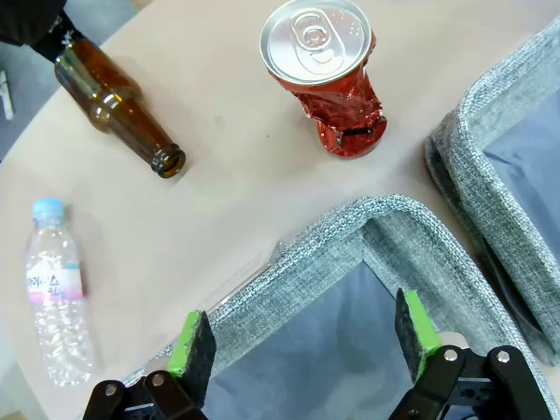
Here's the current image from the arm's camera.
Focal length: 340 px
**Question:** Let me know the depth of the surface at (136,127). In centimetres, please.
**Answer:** approx. 24.9 cm

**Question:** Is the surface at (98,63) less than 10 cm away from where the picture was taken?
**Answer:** no

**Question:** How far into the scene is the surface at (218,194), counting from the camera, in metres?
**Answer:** approx. 0.271 m

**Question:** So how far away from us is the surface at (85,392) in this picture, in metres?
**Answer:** approx. 0.276 m

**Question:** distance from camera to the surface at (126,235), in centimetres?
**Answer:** approx. 28.3 cm

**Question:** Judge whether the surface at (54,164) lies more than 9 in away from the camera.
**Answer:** yes

